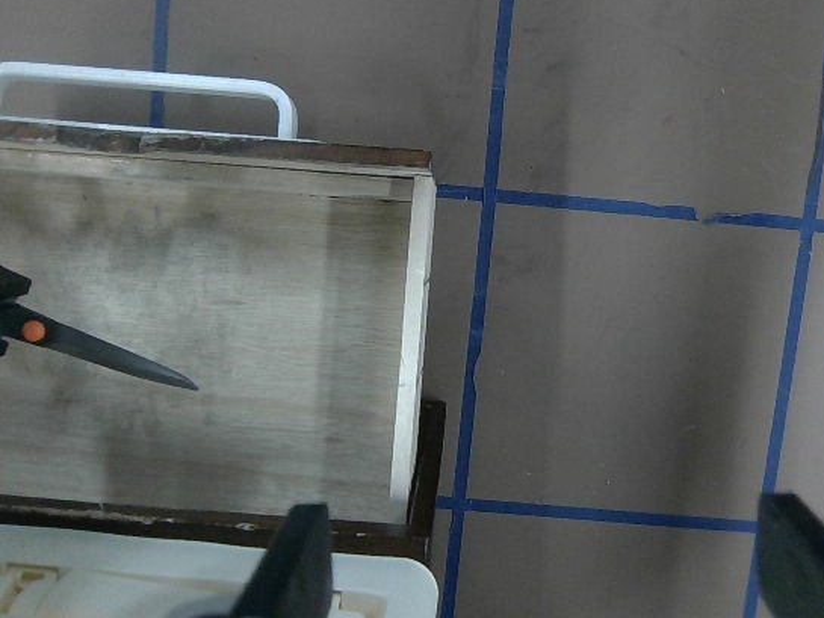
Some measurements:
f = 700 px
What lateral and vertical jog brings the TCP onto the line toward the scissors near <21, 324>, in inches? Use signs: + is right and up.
[-9.0, 0.5]
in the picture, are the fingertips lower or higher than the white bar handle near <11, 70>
lower
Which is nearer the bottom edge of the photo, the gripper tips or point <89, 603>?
point <89, 603>
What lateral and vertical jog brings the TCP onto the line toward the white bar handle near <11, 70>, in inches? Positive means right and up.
[-10.4, 5.4]
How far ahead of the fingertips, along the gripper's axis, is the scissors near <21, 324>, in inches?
6.5
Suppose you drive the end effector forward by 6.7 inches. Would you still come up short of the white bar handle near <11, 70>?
yes
